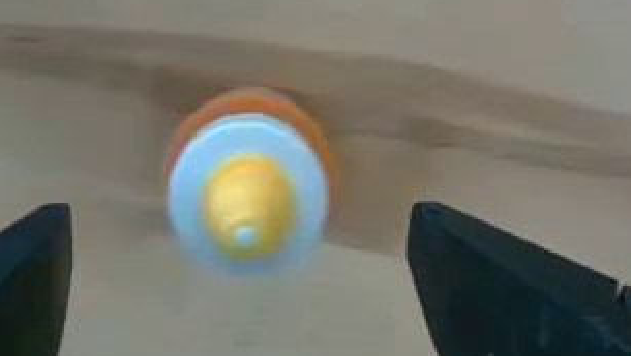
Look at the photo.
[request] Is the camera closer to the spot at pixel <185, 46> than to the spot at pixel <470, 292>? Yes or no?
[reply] no
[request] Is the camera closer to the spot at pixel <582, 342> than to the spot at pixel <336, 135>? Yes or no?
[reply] yes
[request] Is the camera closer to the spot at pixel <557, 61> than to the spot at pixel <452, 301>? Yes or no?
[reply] no
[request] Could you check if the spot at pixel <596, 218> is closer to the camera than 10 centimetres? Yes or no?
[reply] no
